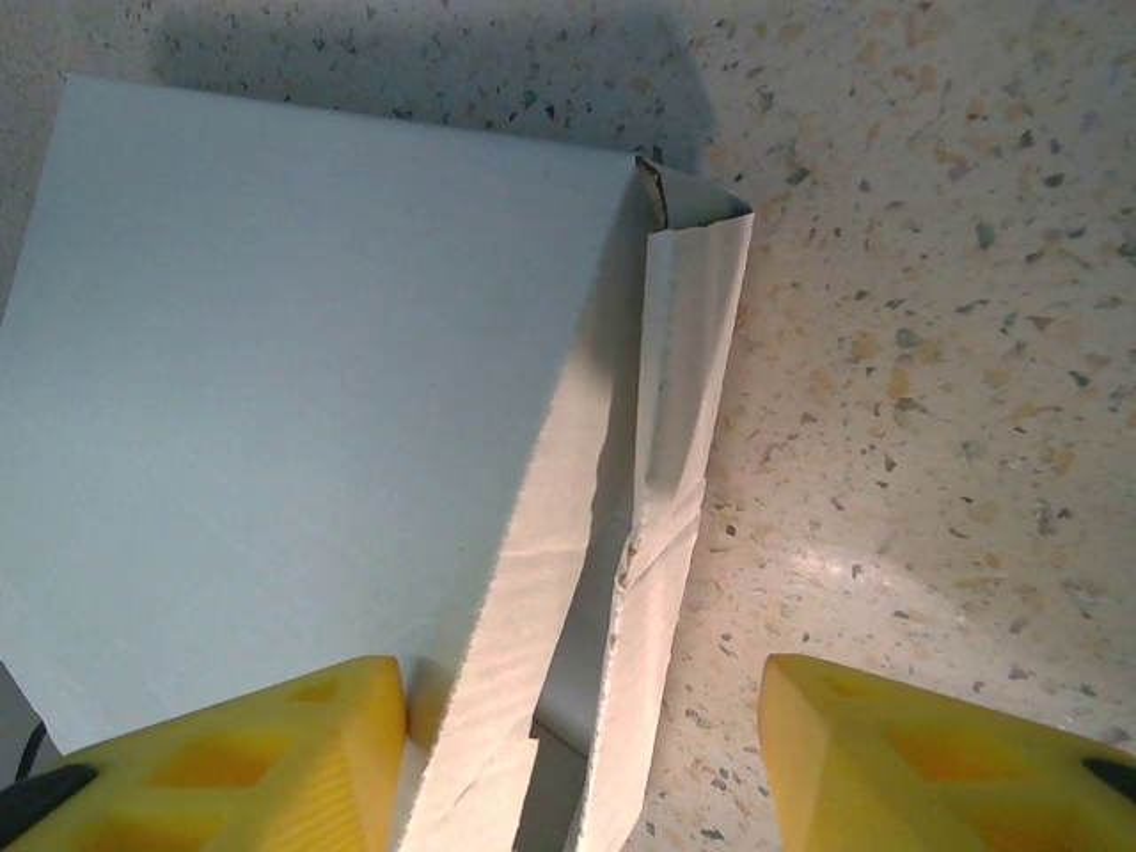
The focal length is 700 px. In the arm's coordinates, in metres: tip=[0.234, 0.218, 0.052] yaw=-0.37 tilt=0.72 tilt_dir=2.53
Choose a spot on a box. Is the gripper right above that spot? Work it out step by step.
Box: at (357, 382)
Spot straight below the gripper: (670, 621)
Offset right in the image ≈ -0.042 m
Offset up in the image ≈ 0.037 m
Image right, in the arm's axes = (cos(yaw), sin(yaw)) = (cos(-0.37), sin(-0.37)) = (0.932, -0.362)
Image up, in the arm's axes = (-sin(yaw), cos(yaw)) = (0.362, 0.932)
Move = offset right * image right + offset up * image up = -0.042 * (0.932, -0.362) + 0.037 * (0.362, 0.932) = (-0.026, 0.050) m
Target = tip + move = (0.234, 0.218) + (-0.026, 0.050) = (0.208, 0.268) m
Length of the move = sqrt((-0.026)^2 + 0.050^2) = 0.056 m
Lined up (within 0.02 m)? 0.056 >= 0.02, so no
